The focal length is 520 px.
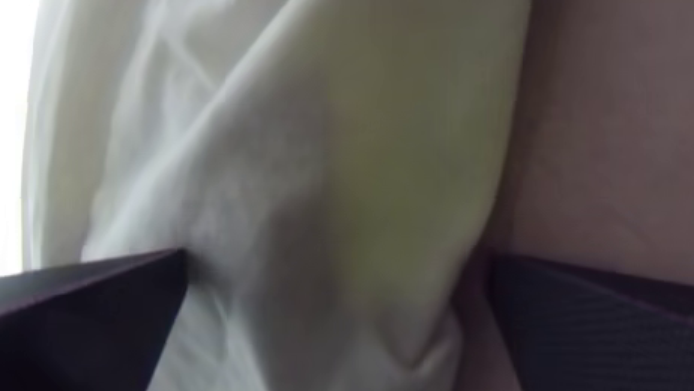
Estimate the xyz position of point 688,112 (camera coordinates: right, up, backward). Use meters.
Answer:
(0.070, 0.015, -0.089)

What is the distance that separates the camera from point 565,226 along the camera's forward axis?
109mm

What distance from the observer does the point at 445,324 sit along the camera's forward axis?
0.363 ft

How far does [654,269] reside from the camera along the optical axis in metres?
0.096

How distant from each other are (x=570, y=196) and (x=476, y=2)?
0.155ft

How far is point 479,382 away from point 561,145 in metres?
0.061

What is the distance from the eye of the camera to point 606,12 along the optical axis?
0.098m

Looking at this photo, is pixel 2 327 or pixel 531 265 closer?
pixel 2 327

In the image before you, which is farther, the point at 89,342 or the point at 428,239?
the point at 428,239

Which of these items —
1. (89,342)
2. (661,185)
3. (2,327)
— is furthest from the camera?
(661,185)

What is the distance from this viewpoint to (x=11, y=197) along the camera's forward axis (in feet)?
1.700

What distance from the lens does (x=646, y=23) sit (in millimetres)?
93

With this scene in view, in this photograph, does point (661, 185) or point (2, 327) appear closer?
point (2, 327)

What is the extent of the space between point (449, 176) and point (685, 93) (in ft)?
0.175

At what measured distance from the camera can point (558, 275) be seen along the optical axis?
82 millimetres

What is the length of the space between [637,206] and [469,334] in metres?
0.052

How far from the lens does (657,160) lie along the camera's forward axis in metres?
0.094

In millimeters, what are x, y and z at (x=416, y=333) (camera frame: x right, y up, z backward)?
(15, -29, -107)

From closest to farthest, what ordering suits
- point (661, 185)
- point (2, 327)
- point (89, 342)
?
point (2, 327)
point (89, 342)
point (661, 185)

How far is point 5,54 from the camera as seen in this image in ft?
1.581

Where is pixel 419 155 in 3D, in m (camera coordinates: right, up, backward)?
(0.014, 0.008, -0.100)

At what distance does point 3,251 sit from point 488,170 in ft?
2.010
